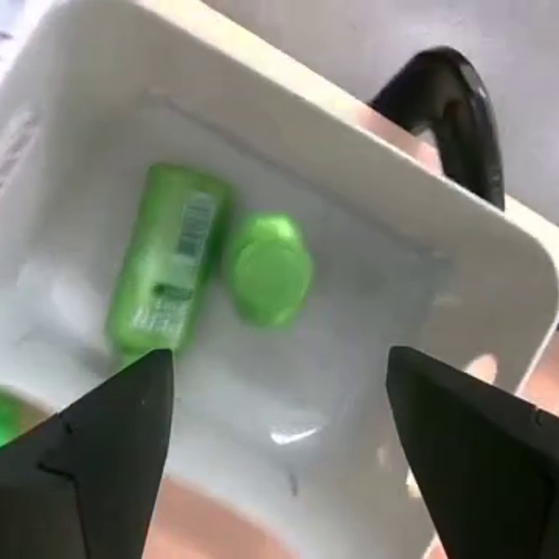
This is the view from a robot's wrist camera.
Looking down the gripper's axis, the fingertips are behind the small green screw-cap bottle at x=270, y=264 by 5.1 cm.
